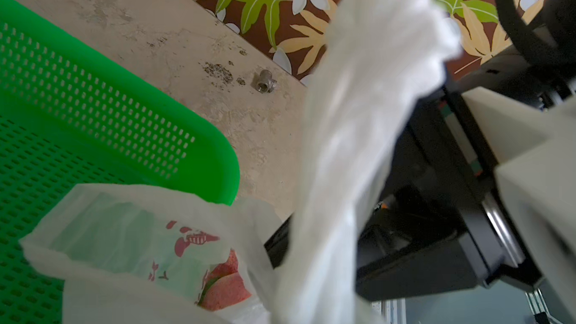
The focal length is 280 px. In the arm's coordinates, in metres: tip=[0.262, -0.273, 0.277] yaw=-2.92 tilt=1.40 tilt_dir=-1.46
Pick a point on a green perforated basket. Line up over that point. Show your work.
Green perforated basket: pixel (39, 118)
Going straight down, the gripper lands at: (326, 284)
Offset right in the picture ~ -0.215 m
Offset up in the picture ~ 0.203 m
Picture right, in the arm's axes = (cos(yaw), sin(yaw)) = (cos(-2.92), sin(-2.92)) = (-0.976, -0.220)
Picture up, in the arm's axes = (-sin(yaw), cos(yaw)) = (0.220, -0.976)
Move = offset right * picture right + offset up * picture up = -0.215 * (-0.976, -0.220) + 0.203 * (0.220, -0.976) = (0.255, -0.151) m
New position = tip + move = (0.262, -0.273) + (0.255, -0.151) = (0.517, -0.424) m
Length of the move = sqrt(0.255**2 + (-0.151)**2) = 0.296 m
Lined up before the move (within 0.02 m)? 0.296 >= 0.02, so no
